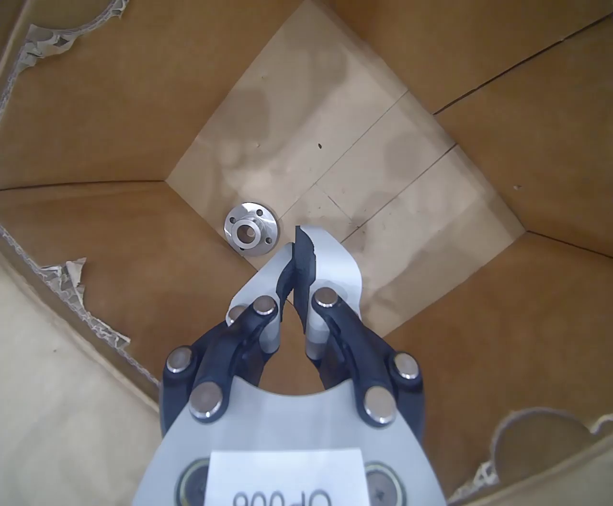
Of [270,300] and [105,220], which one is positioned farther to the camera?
[105,220]

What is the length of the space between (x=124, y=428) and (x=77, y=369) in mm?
39

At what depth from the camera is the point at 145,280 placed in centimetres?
14.8

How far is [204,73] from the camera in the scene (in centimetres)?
16.6

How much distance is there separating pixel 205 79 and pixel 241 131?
52 millimetres

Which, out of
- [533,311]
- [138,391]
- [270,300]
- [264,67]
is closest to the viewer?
[270,300]

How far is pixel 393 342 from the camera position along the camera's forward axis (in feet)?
0.785

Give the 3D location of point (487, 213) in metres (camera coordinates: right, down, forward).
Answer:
(0.177, -0.028, 0.208)

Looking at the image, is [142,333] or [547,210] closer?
[142,333]

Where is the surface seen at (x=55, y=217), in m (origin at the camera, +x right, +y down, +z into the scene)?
(-0.144, -0.015, 0.126)

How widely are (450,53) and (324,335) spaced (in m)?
0.166

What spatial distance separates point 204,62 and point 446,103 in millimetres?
177

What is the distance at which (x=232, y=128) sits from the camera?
0.216 m

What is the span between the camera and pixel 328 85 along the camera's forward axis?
0.197m

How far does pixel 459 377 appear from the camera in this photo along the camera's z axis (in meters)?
0.162

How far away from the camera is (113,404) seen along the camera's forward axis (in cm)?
11.0

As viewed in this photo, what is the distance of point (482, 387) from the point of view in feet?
0.478
